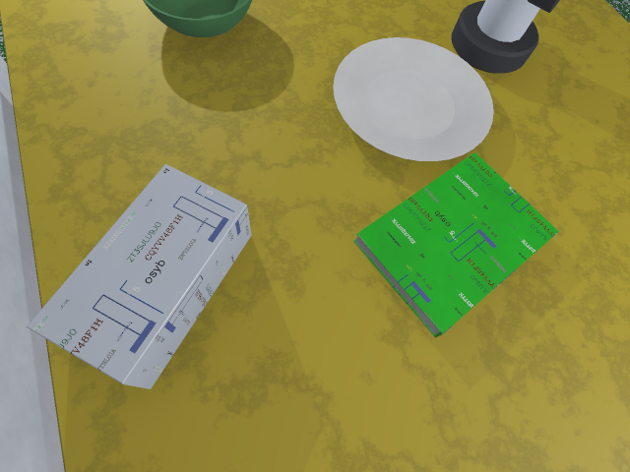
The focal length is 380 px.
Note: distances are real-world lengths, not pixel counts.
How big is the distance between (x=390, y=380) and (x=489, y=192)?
23.5cm

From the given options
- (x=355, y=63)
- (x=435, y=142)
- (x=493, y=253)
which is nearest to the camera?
(x=493, y=253)

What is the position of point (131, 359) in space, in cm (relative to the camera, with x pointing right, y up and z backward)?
(-13.4, -9.0, -28.1)

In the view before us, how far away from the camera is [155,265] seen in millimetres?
312

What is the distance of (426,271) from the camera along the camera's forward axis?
385 mm

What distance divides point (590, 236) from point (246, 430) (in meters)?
0.425

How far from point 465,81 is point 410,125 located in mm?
108

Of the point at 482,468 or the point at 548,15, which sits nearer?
the point at 482,468

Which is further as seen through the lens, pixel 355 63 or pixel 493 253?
pixel 355 63

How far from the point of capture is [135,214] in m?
0.329

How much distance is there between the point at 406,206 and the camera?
0.415 metres

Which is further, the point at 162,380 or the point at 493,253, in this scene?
the point at 493,253

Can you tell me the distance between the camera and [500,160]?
47.6 centimetres

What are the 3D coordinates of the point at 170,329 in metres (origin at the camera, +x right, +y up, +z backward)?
(-0.117, -0.077, -0.313)

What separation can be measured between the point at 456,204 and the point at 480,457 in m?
0.245

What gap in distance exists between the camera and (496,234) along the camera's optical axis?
0.410m

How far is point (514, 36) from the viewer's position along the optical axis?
51.2 cm

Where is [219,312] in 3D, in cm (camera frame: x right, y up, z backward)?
(-9.2, -7.3, -36.8)

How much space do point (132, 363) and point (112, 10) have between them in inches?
19.42

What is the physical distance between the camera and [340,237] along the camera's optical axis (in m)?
0.413

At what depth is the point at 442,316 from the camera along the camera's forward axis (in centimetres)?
36.7

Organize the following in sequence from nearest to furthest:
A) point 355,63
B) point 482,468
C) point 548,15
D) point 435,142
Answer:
point 482,468, point 435,142, point 355,63, point 548,15

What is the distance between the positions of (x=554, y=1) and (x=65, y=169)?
1.904 feet
